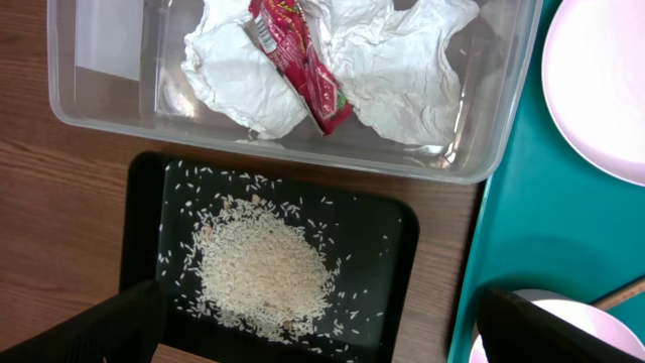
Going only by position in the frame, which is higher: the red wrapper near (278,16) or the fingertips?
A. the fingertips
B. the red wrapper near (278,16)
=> B
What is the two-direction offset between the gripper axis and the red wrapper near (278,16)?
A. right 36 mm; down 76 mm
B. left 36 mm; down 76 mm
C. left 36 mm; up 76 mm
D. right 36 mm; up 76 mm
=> C
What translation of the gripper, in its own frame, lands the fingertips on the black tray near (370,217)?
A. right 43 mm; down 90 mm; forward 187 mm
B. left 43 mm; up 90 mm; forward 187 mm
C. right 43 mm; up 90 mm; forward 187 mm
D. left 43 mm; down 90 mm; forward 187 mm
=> A
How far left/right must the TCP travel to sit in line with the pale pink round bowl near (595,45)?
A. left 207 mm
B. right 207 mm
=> B
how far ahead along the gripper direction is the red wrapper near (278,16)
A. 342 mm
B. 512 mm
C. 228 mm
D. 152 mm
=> C
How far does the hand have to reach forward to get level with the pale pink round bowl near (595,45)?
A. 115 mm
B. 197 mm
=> B
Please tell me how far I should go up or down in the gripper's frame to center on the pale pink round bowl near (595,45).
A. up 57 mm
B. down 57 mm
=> A
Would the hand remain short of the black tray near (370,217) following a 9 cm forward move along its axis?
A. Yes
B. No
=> A
